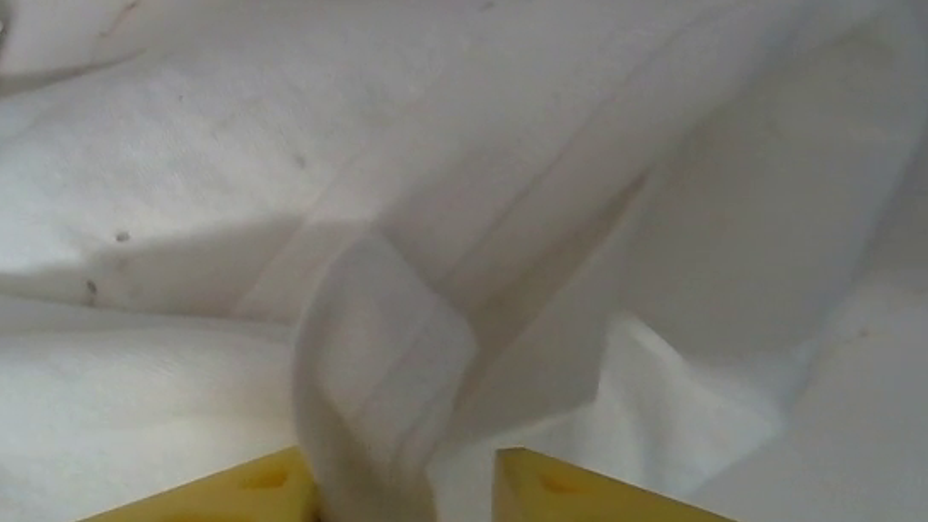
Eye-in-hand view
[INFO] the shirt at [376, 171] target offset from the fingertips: Left by 1 centimetre, up by 4 centimetres, forward by 2 centimetres.
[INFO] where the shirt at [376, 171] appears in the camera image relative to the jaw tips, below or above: Above.
